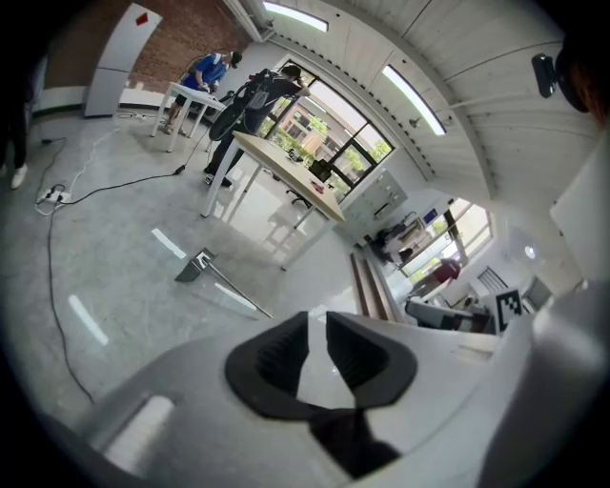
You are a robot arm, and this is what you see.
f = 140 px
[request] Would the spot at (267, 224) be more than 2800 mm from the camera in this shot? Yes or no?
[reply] No
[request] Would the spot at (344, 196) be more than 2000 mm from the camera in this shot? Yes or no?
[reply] Yes
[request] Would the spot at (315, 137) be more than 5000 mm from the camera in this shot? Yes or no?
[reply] No
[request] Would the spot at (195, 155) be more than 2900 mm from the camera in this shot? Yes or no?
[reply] No
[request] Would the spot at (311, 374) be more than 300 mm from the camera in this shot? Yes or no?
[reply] Yes
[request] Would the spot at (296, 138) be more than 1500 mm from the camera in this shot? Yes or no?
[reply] Yes
